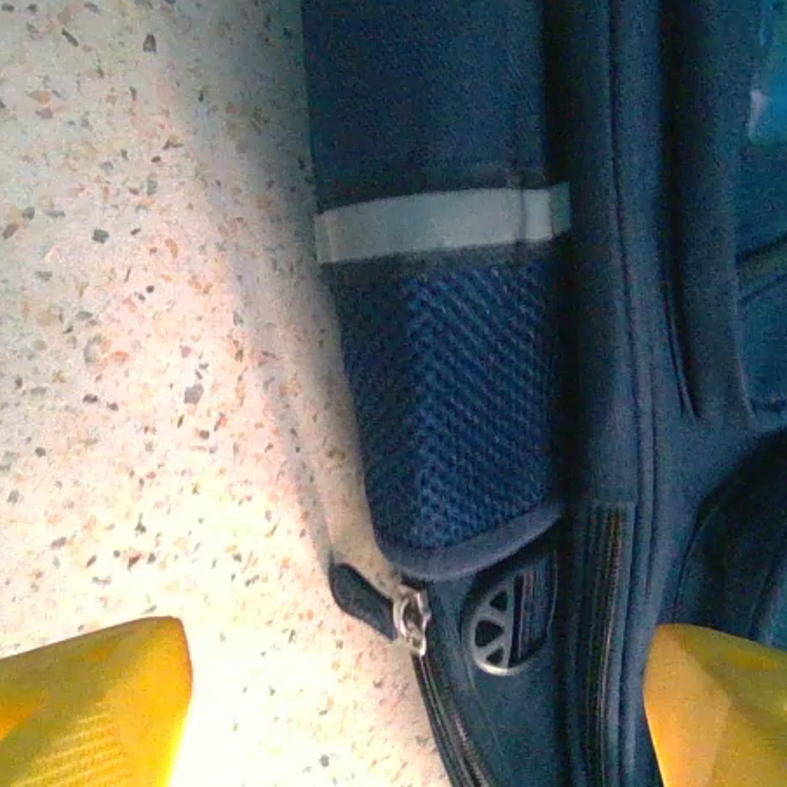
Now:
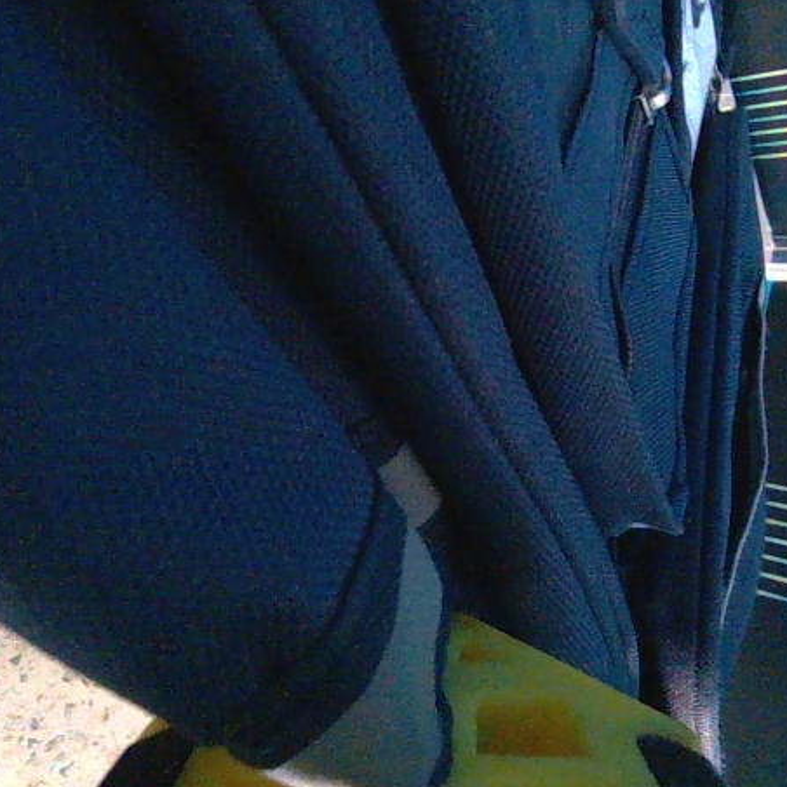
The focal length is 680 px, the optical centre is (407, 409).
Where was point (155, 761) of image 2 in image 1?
on the gripper
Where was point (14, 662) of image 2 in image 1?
hidden
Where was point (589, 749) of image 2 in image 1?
on the gripper
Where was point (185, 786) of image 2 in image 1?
on the gripper
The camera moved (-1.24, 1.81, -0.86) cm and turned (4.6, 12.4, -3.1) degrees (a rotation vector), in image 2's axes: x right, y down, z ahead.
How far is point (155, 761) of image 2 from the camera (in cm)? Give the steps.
Match in image 1: it moves with the camera, so can't triangulate
Depth by eye: about 5.9 cm
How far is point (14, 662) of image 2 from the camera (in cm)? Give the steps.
Match in image 1: hidden, so can't triangulate
Depth by eye: about 14.4 cm
